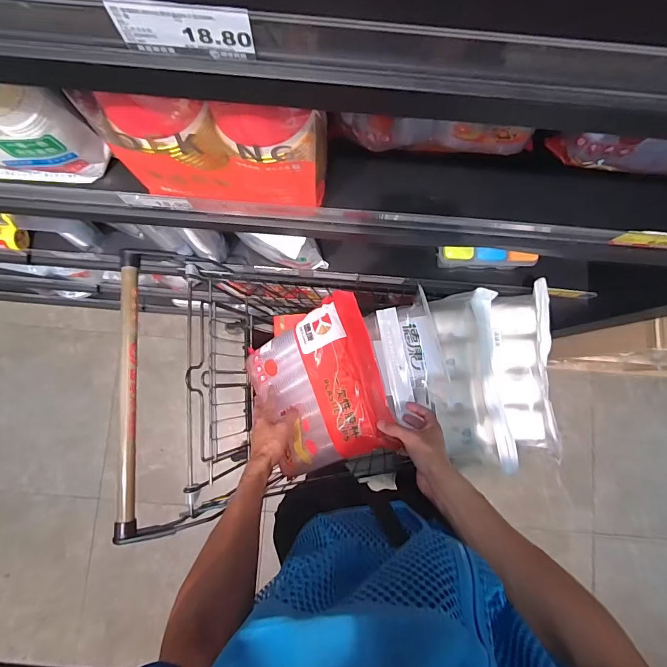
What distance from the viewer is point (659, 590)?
1347 millimetres

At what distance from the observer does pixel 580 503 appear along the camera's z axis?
1.400 metres

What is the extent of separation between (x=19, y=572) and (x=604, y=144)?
198.6cm

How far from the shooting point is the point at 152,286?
3.550ft

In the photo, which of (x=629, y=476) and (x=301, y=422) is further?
(x=629, y=476)

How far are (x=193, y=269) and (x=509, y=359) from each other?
0.608 meters

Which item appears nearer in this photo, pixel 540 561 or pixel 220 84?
pixel 220 84

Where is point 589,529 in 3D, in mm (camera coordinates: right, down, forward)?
(872, 667, 1385)

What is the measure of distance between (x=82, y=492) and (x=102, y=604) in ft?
1.252

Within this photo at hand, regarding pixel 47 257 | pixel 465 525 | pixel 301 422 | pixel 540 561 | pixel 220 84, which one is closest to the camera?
pixel 220 84

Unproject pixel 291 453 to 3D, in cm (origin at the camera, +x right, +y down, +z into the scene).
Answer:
(-7.8, 22.3, 74.0)

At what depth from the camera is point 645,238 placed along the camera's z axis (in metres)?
0.545

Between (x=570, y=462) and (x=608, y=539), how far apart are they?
27.0cm

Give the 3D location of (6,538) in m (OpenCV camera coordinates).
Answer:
(-1.129, 0.709, 1.352)

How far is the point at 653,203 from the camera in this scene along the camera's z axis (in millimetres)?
619

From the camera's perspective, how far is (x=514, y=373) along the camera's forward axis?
759 mm

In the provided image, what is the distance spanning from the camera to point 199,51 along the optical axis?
11.10 inches

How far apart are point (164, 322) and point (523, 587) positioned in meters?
1.321

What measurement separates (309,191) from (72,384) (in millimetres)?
1314

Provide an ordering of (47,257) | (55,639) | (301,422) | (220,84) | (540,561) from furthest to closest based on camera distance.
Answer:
(55,639) → (47,257) → (301,422) → (540,561) → (220,84)

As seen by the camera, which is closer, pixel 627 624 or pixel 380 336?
pixel 380 336

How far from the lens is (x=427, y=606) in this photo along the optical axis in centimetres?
29.2

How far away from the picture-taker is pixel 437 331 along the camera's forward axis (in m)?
0.770
